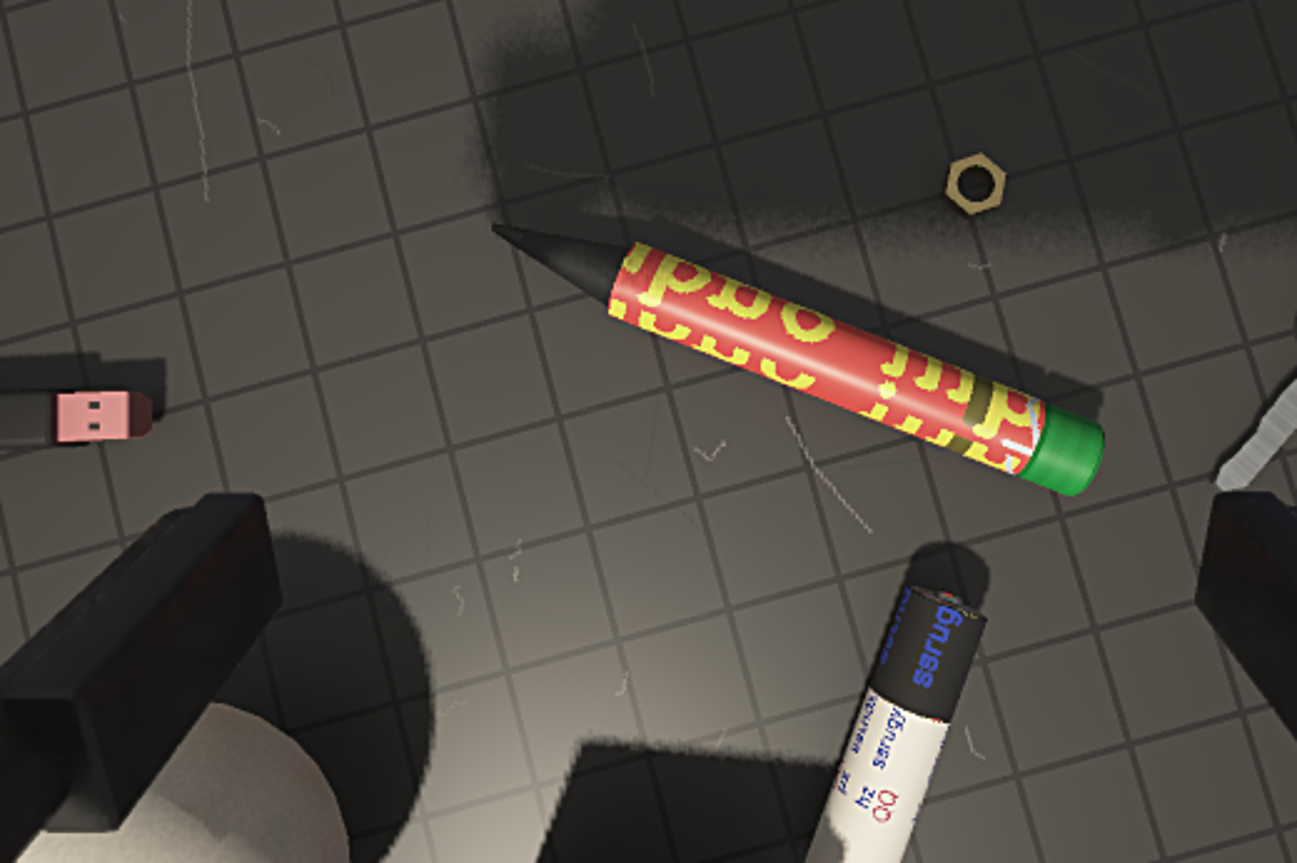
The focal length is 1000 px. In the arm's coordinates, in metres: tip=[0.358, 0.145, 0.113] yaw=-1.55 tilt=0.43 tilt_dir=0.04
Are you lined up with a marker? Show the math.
Marker: at (826, 357)
Spot straight below the gripper: (740, 497)
Offset right in the image ≈ 0.015 m
Offset up in the image ≈ 0.025 m
Image right, in the arm's axes = (cos(yaw), sin(yaw)) = (cos(-1.55), sin(-1.55)) = (0.021, -1.000)
Image up, in the arm's axes = (-sin(yaw), cos(yaw)) = (1.000, 0.021)
Move = offset right × image right + offset up × image up = 0.015 × (0.021, -1.000) + 0.025 × (1.000, 0.021) = (0.025, -0.014) m
New position = tip + move = (0.358, 0.145) + (0.025, -0.014) = (0.383, 0.131) m
Distance to move = √(0.025² + (-0.014)²) = 0.029 m
Lined up (within 0.02 m)? 0.029 ≥ 0.02, so no
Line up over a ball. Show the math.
Ball: at (188, 861)
Spot straight below the gripper: (740, 497)
Offset right in the image ≈ -0.071 m
Offset up in the image ≈ -0.043 m
Image right, in the arm's axes = (cos(yaw), sin(yaw)) = (cos(-1.55), sin(-1.55)) = (0.021, -1.000)
Image up, in the arm's axes = (-sin(yaw), cos(yaw)) = (1.000, 0.021)
Move = offset right × image right + offset up × image up = -0.071 × (0.021, -1.000) + (-0.043) × (1.000, 0.021) = (-0.044, 0.070) m
New position = tip + move = (0.358, 0.145) + (-0.044, 0.070) = (0.314, 0.215) m
Distance to move = √((-0.044)² + 0.070²) = 0.083 m
Lined up before the move (within 0.02 m)? 0.083 ≥ 0.02, so no
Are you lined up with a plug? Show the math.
Plug: at (36, 420)
Spot straight below the gripper: (740, 497)
Offset right in the image ≈ -0.119 m
Offset up in the image ≈ 0.014 m
Image right, in the arm's axes = (cos(yaw), sin(yaw)) = (cos(-1.55), sin(-1.55)) = (0.021, -1.000)
Image up, in the arm's axes = (-sin(yaw), cos(yaw)) = (1.000, 0.021)
Move = offset right × image right + offset up × image up = -0.119 × (0.021, -1.000) + 0.014 × (1.000, 0.021) = (0.012, 0.119) m
New position = tip + move = (0.358, 0.145) + (0.012, 0.119) = (0.370, 0.264) m
Distance to move = √(0.012² + 0.119²) = 0.120 m
Lined up (within 0.02 m)? 0.120 ≥ 0.02, so no
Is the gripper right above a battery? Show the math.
Battery: at (894, 749)
Spot straight below the gripper: (740, 497)
Offset right in the image ≈ 0.024 m
Offset up in the image ≈ -0.039 m
Image right, in the arm's axes = (cos(yaw), sin(yaw)) = (cos(-1.55), sin(-1.55)) = (0.021, -1.000)
Image up, in the arm's axes = (-sin(yaw), cos(yaw)) = (1.000, 0.021)
Move = offset right × image right + offset up × image up = 0.024 × (0.021, -1.000) + (-0.039) × (1.000, 0.021) = (-0.038, -0.025) m
New position = tip + move = (0.358, 0.145) + (-0.038, -0.025) = (0.320, 0.120) m
Distance to move = √((-0.038)² + (-0.025)²) = 0.045 m
Lined up (within 0.02 m)? 0.045 ≥ 0.02, so no
